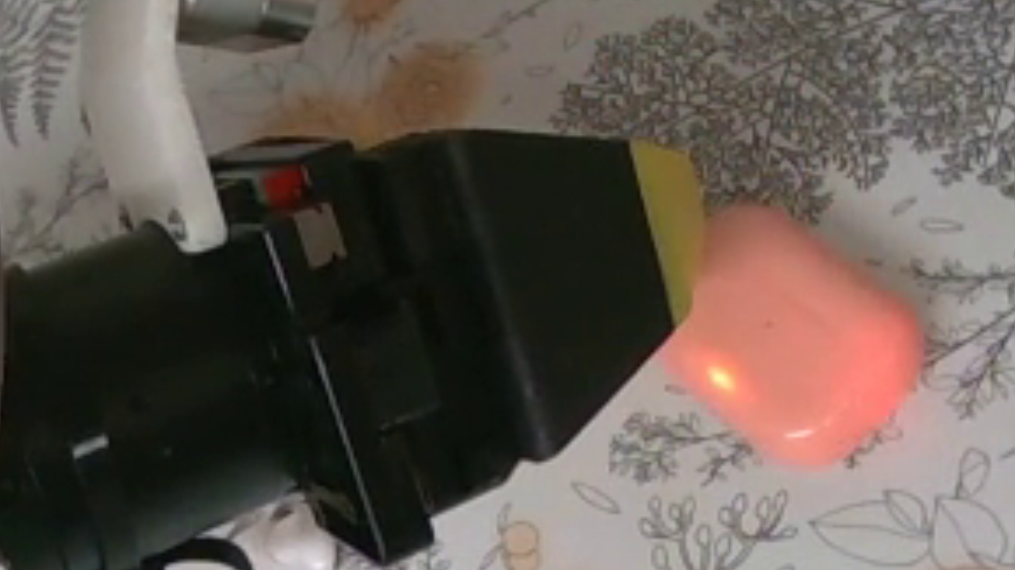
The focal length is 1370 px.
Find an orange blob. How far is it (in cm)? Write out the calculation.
Pixel: (799, 351)
Edges: (723, 418), (845, 260)
Span in the image = √((845 - 723)² + (418 - 260)²) = 200 px
Actual span ≈ 4.3 cm
Depth = focal length · actual span / span in the image = 1370 · 4.3 / 200 = 29.5 cm
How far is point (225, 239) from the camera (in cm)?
22.5
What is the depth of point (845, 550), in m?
0.305
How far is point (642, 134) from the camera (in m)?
0.345
